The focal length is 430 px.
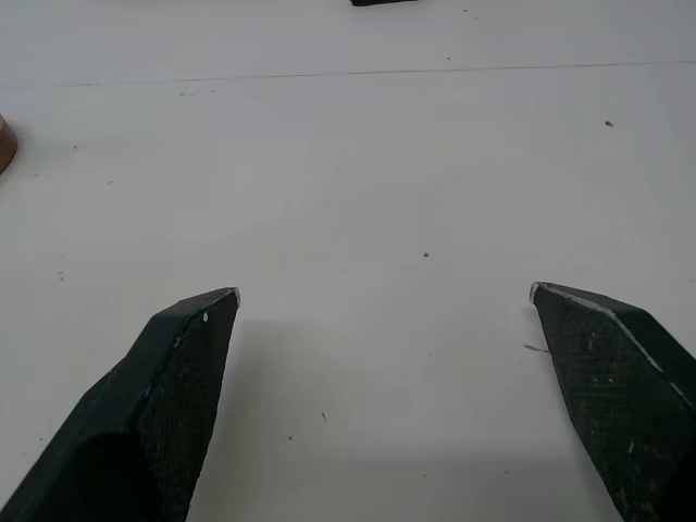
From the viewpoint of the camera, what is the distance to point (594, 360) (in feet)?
0.251

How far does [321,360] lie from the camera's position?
0.359ft

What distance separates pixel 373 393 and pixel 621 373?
0.176ft

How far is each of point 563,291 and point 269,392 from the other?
0.071m

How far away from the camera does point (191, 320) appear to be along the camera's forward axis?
0.246 ft

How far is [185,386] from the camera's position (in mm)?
71

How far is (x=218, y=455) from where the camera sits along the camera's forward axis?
0.312ft

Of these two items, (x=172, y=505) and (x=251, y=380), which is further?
(x=251, y=380)

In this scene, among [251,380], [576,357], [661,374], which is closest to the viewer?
[661,374]

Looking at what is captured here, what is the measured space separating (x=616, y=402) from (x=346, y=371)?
2.29 inches

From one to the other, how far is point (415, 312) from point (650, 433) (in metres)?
0.061

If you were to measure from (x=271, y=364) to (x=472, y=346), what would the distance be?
51 mm

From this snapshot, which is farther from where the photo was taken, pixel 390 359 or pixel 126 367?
pixel 390 359

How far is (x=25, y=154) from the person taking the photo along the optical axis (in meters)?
0.191

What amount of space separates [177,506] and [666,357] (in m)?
0.079

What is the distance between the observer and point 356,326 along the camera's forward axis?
0.115 m

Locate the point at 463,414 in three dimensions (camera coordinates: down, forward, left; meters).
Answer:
(0.036, 0.099, -0.028)

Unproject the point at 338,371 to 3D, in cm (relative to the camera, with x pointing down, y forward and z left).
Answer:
(2.8, 10.8, 0.1)

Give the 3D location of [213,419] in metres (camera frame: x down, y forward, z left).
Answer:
(0.030, 0.081, 0.025)

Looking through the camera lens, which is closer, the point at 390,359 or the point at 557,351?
the point at 557,351

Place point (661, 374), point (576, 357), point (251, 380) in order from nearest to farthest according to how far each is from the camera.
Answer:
point (661, 374)
point (576, 357)
point (251, 380)

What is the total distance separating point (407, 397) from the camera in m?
0.103

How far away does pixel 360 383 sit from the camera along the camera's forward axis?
10.6 centimetres
